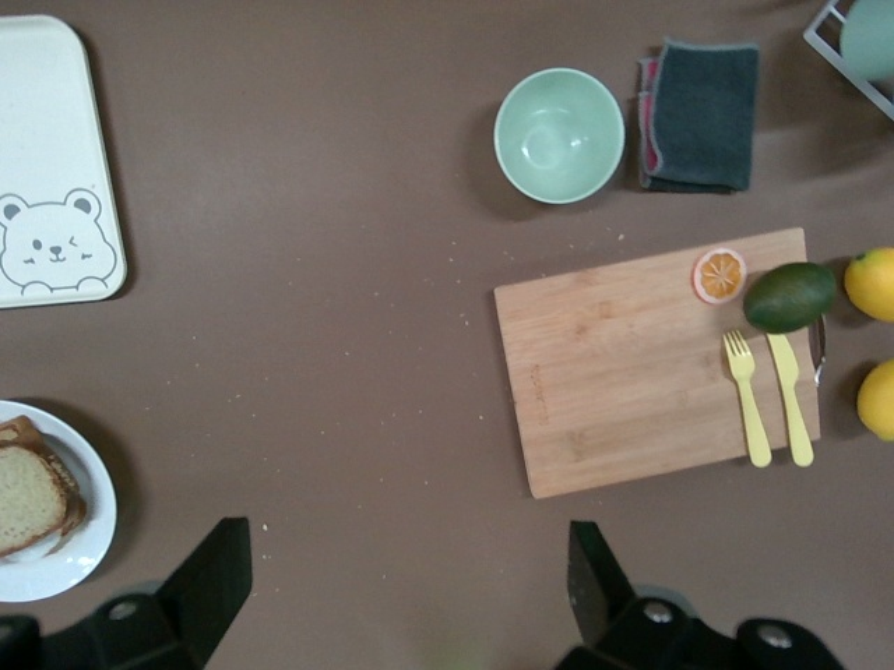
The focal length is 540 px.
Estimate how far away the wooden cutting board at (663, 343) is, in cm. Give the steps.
Actual size ≈ 23.5 cm
Endpoints: (648, 259), (686, 466)
Size in pixels = √((686 − 648)² + (466 − 259)²) = 210 px
Distance = focal length × actual size / size in pixels = 540 × 23.5 / 210 = 60.4 cm
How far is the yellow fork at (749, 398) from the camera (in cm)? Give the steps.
Actual size ≈ 15.5 cm
Endpoints: (734, 331), (764, 465)
Size in pixels = √((764 − 734)² + (465 − 331)²) = 137 px
Distance = focal length × actual size / size in pixels = 540 × 15.5 / 137 = 61.1 cm
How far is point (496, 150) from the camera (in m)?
0.50
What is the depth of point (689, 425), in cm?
59.0
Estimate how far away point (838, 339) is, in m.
0.59
